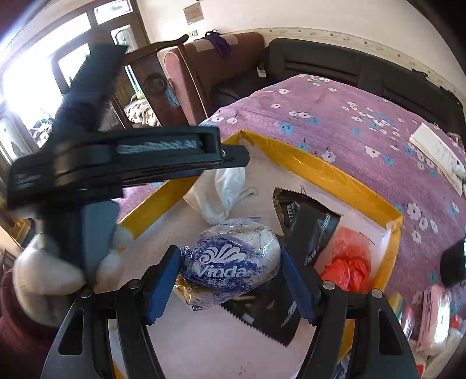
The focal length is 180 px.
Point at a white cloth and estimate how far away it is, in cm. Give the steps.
Pixel: (214, 194)
Endpoints: (197, 210), (244, 170)
Apparent span = √((244 − 197)² + (210 − 170)²) = 62 px
Real span ≈ 6.4 cm
Depth = focal length × real span ÷ apparent span = 180 × 6.4 ÷ 62 = 18.6 cm
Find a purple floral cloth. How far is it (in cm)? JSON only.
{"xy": [351, 128], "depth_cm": 26.5}
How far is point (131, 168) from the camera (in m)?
0.07
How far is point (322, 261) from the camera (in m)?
0.12
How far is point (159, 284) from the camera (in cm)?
7.3
